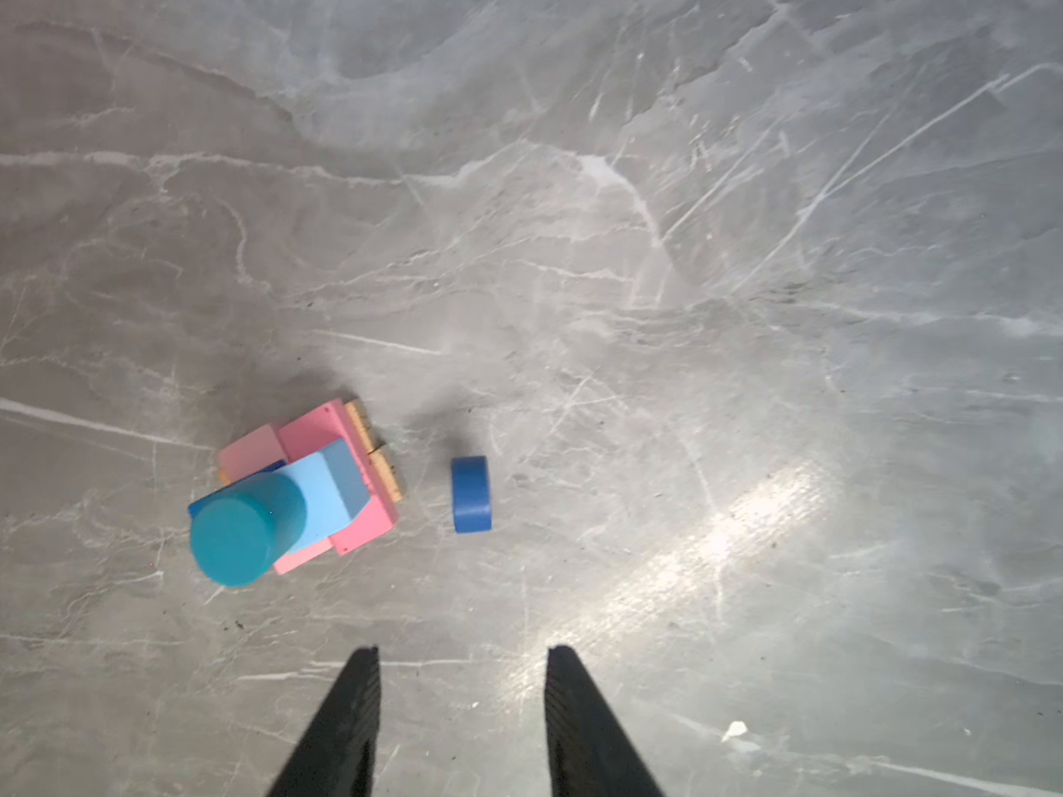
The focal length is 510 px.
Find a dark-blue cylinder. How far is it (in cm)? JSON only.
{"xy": [470, 494], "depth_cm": 23.0}
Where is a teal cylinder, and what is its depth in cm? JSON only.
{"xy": [238, 536], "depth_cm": 16.8}
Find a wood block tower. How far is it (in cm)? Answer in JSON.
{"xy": [305, 484], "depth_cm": 19.7}
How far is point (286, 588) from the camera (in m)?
0.265
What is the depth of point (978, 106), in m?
0.222
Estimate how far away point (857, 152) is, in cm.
22.7
